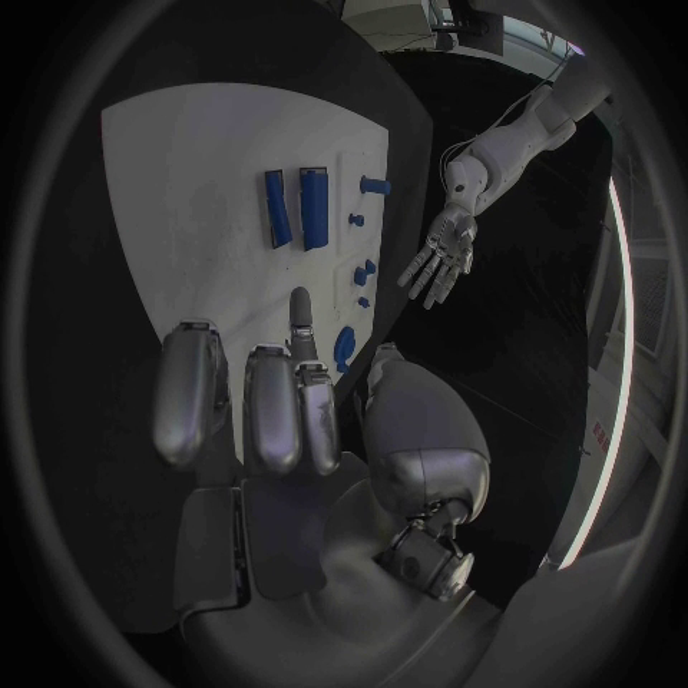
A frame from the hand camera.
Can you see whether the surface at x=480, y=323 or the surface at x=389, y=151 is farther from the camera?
the surface at x=480, y=323

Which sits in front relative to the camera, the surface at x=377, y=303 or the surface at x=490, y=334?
the surface at x=377, y=303

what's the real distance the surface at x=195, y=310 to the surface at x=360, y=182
10.8 inches

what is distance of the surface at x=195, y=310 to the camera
5.5 inches

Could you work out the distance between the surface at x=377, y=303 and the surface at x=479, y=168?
14.4 inches

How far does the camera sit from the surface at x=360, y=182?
10.5 inches

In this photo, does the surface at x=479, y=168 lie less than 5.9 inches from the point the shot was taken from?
no

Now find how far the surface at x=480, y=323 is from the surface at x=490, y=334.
2.6 inches

